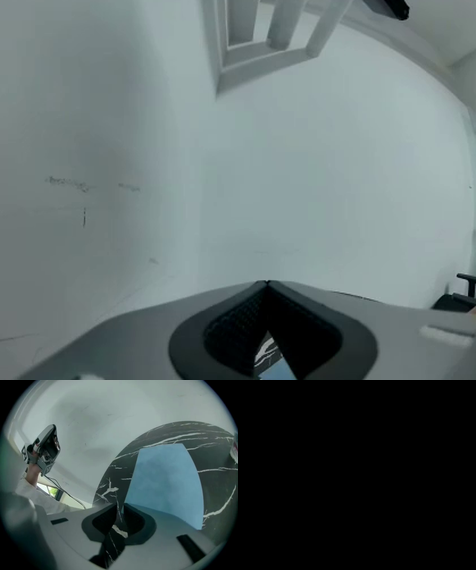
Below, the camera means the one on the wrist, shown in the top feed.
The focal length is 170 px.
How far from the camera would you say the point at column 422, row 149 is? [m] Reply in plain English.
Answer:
It's 0.754 m away.
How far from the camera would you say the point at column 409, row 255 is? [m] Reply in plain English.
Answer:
It's 0.679 m away.
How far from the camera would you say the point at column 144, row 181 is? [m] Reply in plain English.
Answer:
It's 0.302 m away.
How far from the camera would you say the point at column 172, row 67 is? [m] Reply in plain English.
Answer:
It's 0.327 m away.
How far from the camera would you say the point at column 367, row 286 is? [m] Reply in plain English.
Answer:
It's 0.670 m away.
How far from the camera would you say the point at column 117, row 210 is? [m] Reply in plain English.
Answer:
It's 0.230 m away.
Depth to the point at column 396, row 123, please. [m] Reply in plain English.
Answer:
Close to 0.773 m.
